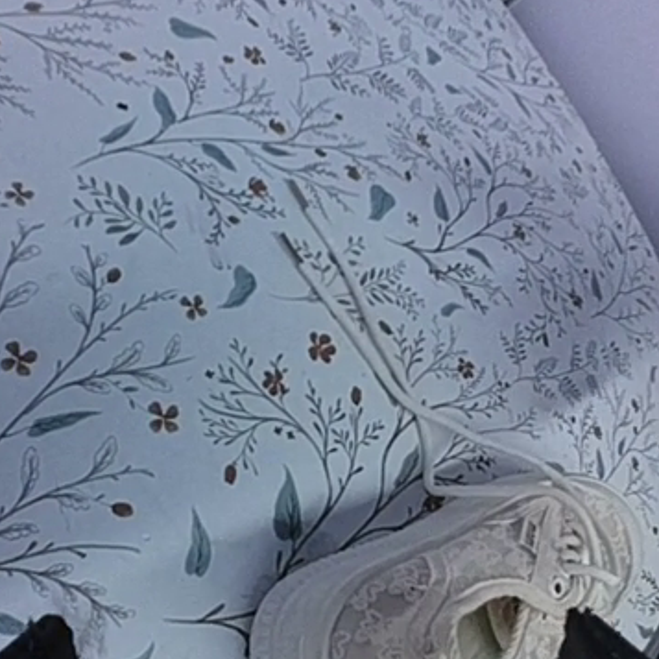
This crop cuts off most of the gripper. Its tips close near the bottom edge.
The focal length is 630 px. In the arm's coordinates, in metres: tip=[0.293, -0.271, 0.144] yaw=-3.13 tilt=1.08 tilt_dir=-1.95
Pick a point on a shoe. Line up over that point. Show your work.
Shoe: at (403, 632)
Spot straight below the gripper: (92, 642)
Error right in the picture ≈ 0.089 m
Error up in the picture ≈ 0.008 m
Picture right, in the arm's axes = (cos(yaw), sin(yaw)) = (cos(-3.13), sin(-3.13)) = (-1.000, -0.012)
Picture up, in the arm's axes = (-sin(yaw), cos(yaw)) = (0.012, -1.000)
Move = error right · picture right + error up · picture up = 0.089 · (-1.000, -0.012) + 0.008 · (0.012, -1.000) = (-0.089, -0.009) m
New position = tip + move = (0.293, -0.271) + (-0.089, -0.009) = (0.204, -0.280) m
Length of the move = √((-0.089)² + (-0.009)²) = 0.089 m
Lined up to begin with (within 0.02 m)? 0.089 ≥ 0.02, so no
